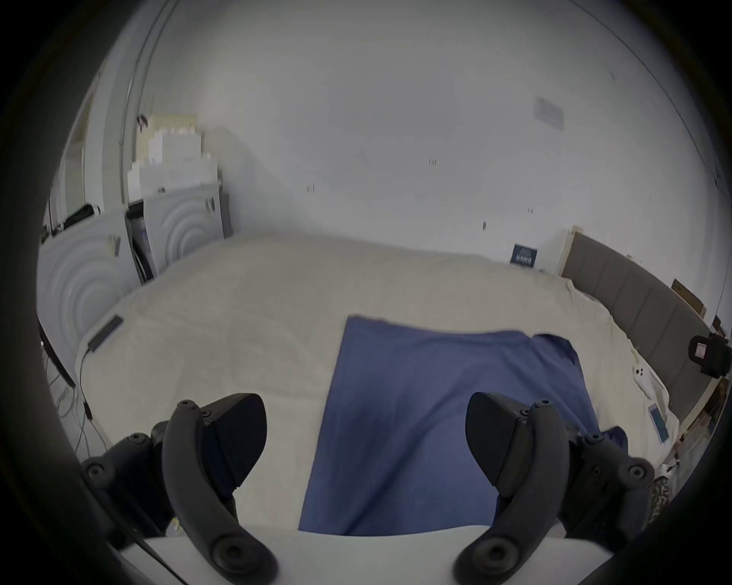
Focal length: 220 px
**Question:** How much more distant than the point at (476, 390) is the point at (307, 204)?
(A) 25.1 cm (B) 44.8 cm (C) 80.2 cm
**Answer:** C

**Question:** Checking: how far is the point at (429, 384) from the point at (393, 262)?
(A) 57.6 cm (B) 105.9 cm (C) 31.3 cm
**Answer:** A

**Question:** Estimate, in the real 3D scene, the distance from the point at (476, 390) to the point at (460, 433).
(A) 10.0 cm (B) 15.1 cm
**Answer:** A

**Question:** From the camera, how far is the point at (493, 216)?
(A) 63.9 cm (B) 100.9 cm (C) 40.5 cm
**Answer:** B

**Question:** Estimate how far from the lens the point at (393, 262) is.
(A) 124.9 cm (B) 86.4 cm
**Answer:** B

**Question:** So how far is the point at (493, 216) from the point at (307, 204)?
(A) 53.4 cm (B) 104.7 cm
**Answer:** B

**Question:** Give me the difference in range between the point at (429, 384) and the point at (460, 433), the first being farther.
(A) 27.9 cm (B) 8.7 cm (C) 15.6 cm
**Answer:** B

